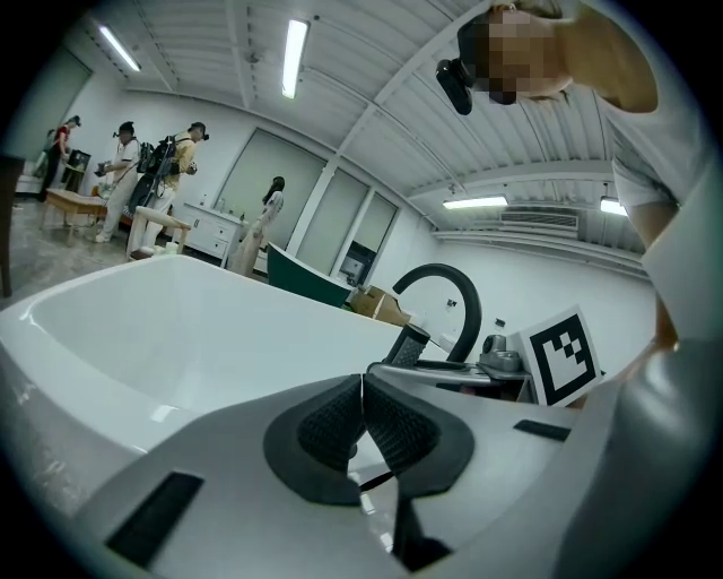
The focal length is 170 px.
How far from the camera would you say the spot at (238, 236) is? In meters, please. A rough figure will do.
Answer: 2.47
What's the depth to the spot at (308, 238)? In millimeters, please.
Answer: 3256
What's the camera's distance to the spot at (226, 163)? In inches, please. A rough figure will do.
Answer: 84
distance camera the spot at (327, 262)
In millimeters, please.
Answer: 3553
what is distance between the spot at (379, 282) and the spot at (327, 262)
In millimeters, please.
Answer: 1290
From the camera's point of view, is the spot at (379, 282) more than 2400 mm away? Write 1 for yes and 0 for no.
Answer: 1
